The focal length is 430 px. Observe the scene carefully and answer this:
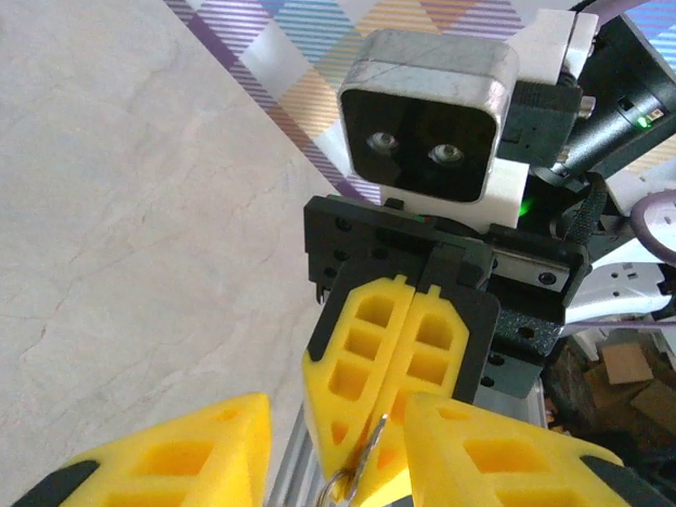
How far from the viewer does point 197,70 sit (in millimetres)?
570

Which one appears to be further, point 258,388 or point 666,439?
point 666,439

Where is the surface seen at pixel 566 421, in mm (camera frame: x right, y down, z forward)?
(841, 622, 1561)

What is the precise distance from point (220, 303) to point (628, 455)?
3250 mm

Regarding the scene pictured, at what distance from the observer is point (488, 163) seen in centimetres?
11.8

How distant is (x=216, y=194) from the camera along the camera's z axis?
19.53 inches

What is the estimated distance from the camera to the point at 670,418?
269.1cm

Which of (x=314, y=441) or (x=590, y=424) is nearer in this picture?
(x=314, y=441)

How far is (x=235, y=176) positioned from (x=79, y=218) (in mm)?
207

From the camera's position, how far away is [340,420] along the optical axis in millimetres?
118

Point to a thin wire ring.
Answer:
[336, 490]

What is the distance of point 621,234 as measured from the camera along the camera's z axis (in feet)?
0.867

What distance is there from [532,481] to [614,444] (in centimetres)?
346.1

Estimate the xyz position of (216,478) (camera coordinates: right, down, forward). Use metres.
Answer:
(-0.017, 0.032, 0.059)

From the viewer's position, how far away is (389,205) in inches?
6.61

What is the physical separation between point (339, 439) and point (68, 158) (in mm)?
384

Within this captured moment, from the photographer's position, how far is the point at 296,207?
0.599 metres

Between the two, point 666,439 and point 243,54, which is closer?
point 243,54
